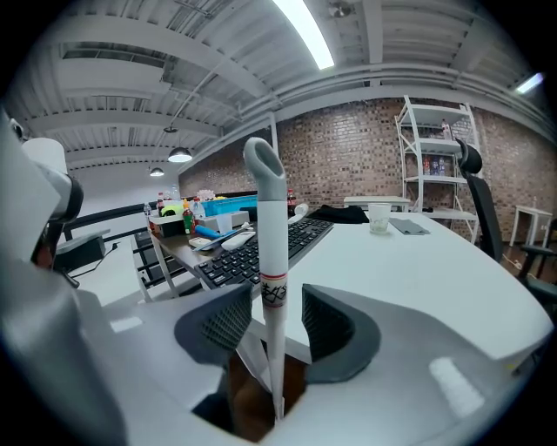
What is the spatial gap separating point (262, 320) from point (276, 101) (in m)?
2.742

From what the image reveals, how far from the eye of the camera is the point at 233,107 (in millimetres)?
2109

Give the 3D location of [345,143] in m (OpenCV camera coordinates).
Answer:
(1.094, -1.221, 1.775)

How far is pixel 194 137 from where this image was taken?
3.227m

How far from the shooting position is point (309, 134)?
203.1cm

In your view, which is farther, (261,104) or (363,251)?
(261,104)

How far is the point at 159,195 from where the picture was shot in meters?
0.683

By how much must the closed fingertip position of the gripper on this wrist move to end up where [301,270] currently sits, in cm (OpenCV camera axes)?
(5.3, 3.9, 12.2)

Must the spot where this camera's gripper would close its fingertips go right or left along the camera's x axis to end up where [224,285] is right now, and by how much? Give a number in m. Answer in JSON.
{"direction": "left", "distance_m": 0.067}

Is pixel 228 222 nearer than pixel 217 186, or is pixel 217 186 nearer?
pixel 228 222

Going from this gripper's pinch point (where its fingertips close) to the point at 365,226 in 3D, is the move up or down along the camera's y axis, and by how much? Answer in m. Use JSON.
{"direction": "up", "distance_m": 0.032}

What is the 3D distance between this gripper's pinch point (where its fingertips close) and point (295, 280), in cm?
11.5

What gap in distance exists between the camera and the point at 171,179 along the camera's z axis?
4.395 meters

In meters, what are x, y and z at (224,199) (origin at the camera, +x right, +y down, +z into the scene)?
(-0.308, -0.120, 0.746)

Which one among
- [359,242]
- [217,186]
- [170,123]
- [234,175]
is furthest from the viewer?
[217,186]

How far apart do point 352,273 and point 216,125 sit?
4.106 meters

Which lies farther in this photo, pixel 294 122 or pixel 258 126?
pixel 258 126

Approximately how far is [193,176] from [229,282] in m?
5.394

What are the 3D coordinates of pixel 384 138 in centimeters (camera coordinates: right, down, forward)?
(162.4, -122.1, 145.6)

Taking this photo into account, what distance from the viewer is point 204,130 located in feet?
8.749

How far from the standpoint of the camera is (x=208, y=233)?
0.465 m

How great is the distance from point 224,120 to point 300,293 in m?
3.915

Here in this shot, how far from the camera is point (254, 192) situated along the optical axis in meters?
2.093

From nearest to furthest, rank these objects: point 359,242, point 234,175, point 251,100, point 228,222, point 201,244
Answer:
point 359,242
point 201,244
point 228,222
point 251,100
point 234,175

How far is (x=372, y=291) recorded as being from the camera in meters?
0.148

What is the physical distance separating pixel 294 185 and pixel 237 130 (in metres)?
1.913

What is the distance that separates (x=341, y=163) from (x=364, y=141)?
50.1 cm
